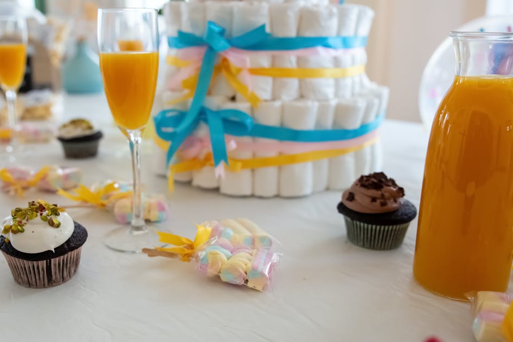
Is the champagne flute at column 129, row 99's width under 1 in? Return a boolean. False
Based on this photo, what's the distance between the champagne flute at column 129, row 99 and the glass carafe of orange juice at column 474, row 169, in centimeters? 33.9 cm.
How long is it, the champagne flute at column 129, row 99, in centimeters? 24.4 cm.
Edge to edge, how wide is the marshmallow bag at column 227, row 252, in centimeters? 6.0 cm.
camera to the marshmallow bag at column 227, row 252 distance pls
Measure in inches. 28.0 in.
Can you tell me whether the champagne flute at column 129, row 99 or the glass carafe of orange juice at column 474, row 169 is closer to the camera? The glass carafe of orange juice.
